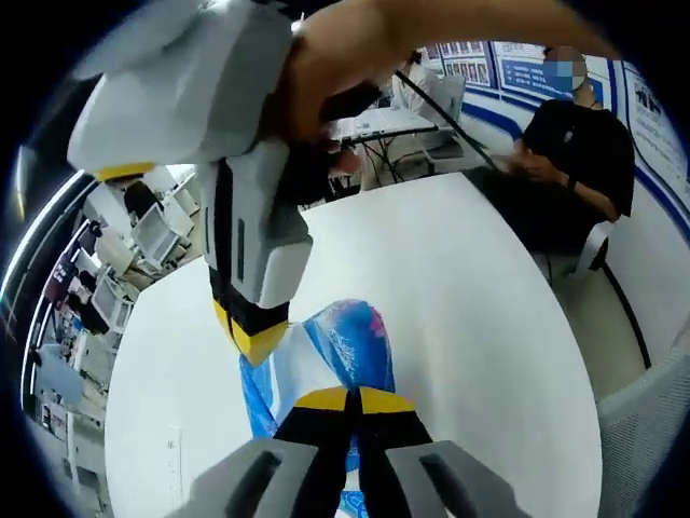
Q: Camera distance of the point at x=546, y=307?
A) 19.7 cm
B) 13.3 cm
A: A
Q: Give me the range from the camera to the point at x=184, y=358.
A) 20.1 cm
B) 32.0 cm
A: B
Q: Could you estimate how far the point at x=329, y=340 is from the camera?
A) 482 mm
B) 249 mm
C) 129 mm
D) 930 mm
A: C
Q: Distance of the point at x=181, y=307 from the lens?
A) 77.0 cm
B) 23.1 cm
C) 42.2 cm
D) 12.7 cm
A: C
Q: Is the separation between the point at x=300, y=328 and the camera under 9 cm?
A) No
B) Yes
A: A
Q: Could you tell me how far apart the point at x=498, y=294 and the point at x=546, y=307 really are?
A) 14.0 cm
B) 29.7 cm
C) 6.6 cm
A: C
